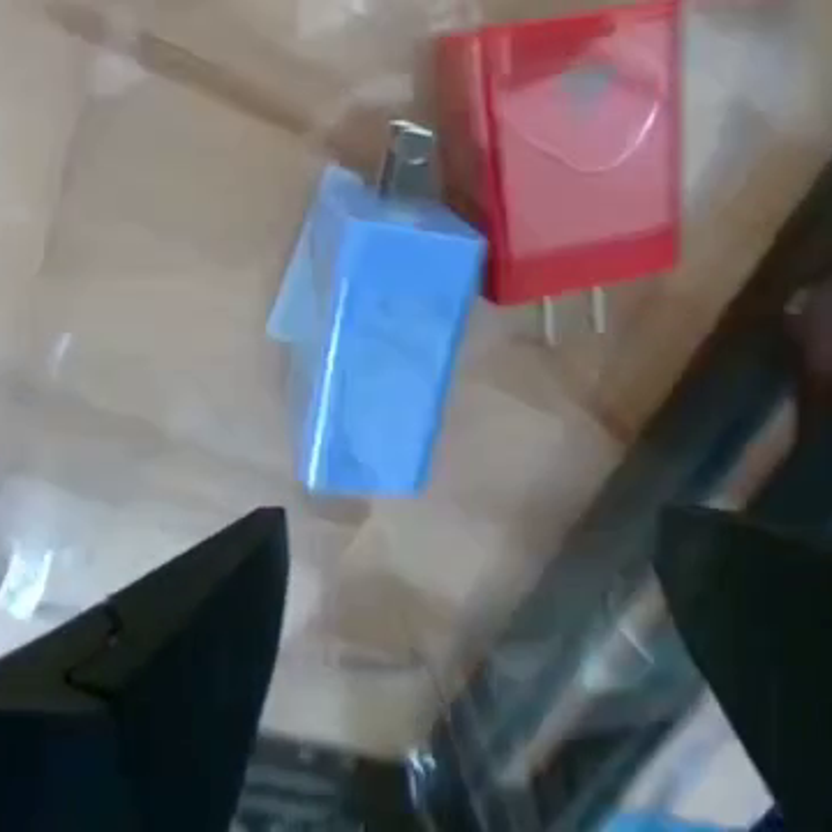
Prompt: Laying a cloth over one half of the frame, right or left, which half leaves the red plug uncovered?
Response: Left

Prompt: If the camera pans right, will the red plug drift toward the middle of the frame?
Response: Yes

